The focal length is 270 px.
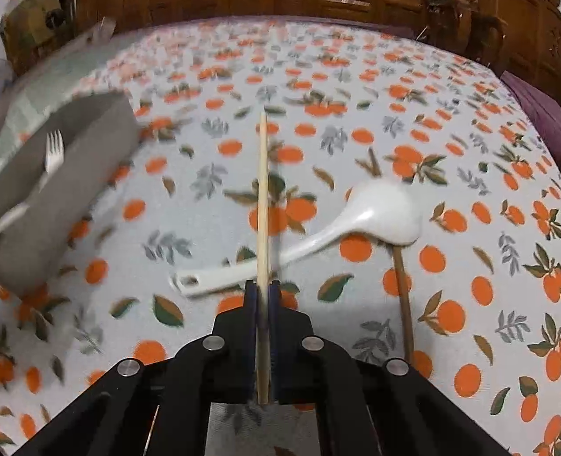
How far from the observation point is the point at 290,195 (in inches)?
7.57

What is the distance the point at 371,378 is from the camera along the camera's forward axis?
0.230 feet

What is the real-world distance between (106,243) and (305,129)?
19.4 centimetres

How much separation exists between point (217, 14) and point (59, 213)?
130.9 centimetres

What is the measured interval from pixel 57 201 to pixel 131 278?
8.9 centimetres

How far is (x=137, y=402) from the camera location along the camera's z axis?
5.4cm

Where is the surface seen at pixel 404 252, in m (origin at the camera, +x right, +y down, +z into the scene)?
(0.081, 0.016, 0.164)

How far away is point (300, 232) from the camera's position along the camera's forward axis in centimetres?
17.5

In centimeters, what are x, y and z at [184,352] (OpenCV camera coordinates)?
(-2.8, 3.8, 7.3)

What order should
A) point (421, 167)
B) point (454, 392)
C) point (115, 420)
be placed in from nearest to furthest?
point (115, 420) → point (454, 392) → point (421, 167)

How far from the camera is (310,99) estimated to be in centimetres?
26.9

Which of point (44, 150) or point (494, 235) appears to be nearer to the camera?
point (494, 235)

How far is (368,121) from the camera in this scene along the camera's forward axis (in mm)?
245

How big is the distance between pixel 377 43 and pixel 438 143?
1.047 ft

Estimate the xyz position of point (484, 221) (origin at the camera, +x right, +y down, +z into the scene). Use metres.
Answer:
(0.166, -0.004, 0.175)

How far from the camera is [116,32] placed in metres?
1.118

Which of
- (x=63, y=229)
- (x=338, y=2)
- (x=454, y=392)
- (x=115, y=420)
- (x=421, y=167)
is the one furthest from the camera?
(x=338, y=2)

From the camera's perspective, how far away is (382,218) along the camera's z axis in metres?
0.160

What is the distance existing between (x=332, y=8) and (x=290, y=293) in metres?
1.208

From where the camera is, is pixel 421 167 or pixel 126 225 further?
pixel 421 167

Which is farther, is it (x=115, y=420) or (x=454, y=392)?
(x=454, y=392)

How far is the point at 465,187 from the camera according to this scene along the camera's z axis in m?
0.195

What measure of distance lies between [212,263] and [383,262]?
0.107 meters
